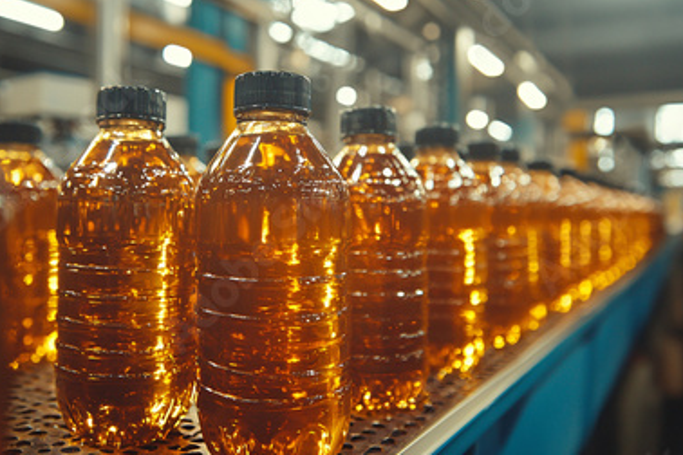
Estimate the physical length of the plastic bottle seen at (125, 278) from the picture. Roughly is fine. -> I'd guess 192 mm.
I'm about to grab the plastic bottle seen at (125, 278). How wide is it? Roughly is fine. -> 70 mm, roughly.
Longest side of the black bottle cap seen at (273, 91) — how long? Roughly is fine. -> About 36 mm, I think.
